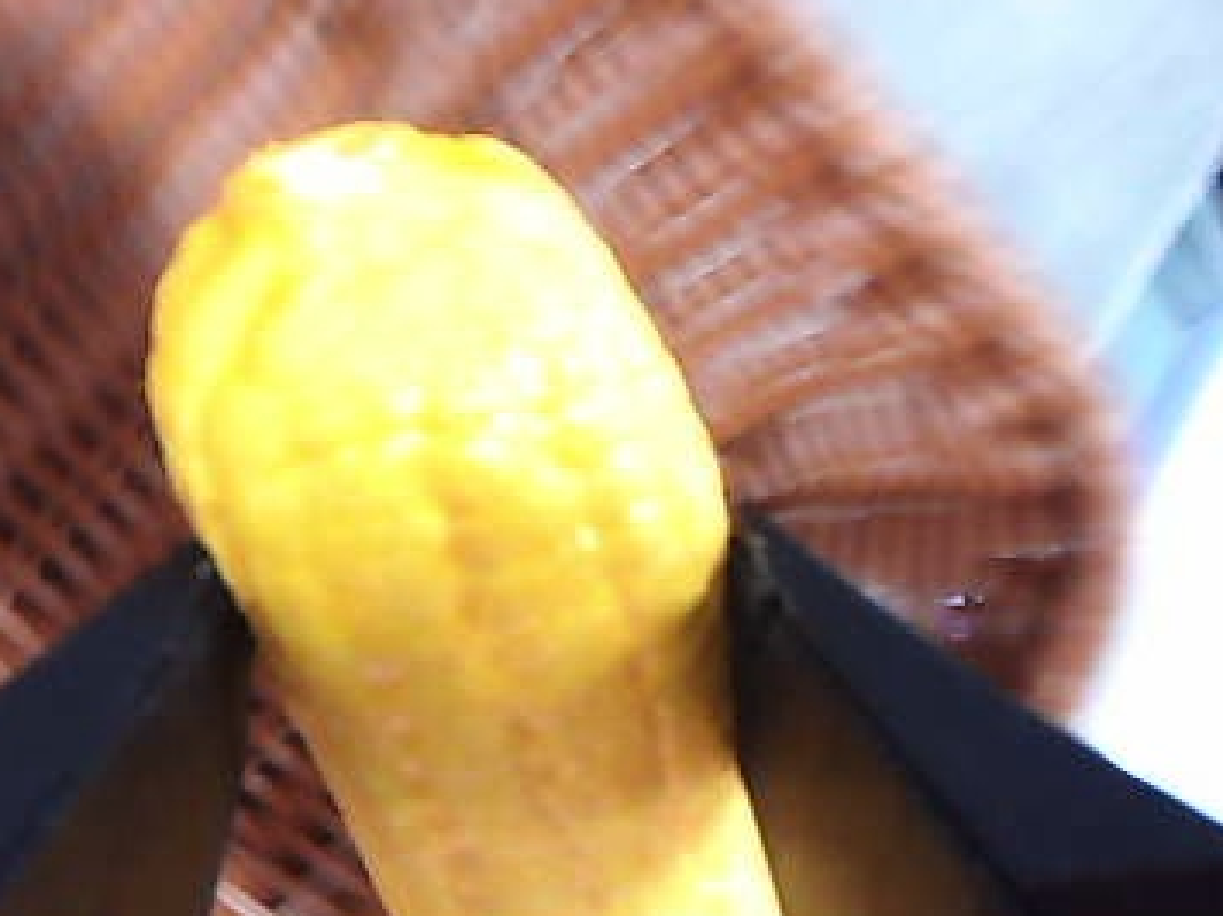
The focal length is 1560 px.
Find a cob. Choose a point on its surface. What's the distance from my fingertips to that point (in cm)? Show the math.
Where the fingertips would meet: at (490, 566), depth ~ 13.3 cm
Cob: at (449, 459), depth ~ 11.5 cm
Ahead = object depth - fingertip depth = 11.5 - 13.3 = -1.8 cm
Right of the fingertips ~ -0.3 cm
Down from the fingertips ~ -1.1 cm
Distance = sqrt(ahead**2 + right**2 + down**2) = sqrt((-1.8)**2 + (-0.3)**2 + (-1.1)**2) = 2.1 cm
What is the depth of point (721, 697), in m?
0.135
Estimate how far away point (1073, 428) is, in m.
0.250
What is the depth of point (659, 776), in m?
0.132
